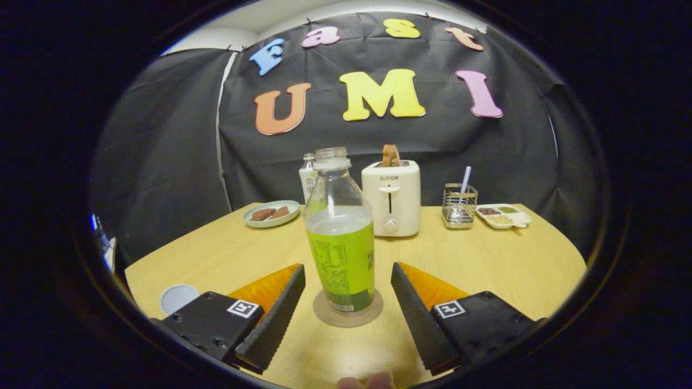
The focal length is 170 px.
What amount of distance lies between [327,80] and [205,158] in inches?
32.18

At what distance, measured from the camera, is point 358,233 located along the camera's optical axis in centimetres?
14.3

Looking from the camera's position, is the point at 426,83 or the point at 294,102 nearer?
the point at 426,83

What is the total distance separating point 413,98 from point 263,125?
2.292 feet

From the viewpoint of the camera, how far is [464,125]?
501 millimetres

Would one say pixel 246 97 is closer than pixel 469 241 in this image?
No

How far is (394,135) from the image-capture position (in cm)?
60.5

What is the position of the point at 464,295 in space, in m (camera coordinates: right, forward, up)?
(0.074, 0.076, -0.073)

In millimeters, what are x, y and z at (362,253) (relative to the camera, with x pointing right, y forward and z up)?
(11, 150, -57)

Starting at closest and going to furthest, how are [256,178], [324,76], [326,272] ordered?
1. [326,272]
2. [324,76]
3. [256,178]

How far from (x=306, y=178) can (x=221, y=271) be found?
0.338 meters

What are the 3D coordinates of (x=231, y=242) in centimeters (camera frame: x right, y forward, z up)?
(-35.3, 41.1, -15.0)

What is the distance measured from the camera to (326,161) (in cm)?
14.7

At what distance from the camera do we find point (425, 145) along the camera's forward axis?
579 millimetres

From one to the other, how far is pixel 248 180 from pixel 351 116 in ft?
2.132

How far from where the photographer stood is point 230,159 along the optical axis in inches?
31.34

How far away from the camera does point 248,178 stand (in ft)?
2.675

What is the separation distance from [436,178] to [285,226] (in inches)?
22.32

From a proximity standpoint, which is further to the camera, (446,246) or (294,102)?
(294,102)

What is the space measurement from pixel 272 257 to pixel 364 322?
0.262 meters

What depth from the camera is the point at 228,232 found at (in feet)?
1.569

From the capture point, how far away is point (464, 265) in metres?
0.249

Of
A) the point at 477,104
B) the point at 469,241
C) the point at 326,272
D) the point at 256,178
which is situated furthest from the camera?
the point at 256,178
